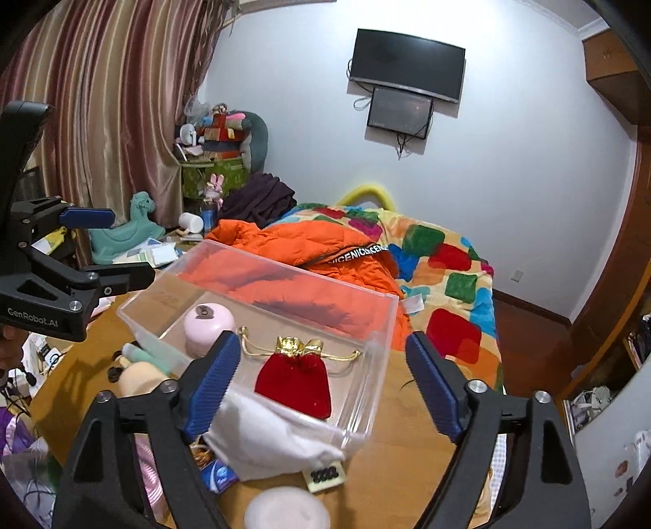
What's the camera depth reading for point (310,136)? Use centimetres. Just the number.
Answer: 165.6
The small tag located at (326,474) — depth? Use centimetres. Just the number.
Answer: 15.9
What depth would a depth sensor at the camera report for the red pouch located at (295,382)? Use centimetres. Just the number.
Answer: 22.3
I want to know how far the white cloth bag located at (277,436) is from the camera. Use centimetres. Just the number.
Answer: 13.7
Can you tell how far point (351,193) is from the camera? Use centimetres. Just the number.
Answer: 175.4
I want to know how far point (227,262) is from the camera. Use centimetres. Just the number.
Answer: 32.2
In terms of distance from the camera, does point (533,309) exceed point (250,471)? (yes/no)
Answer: yes
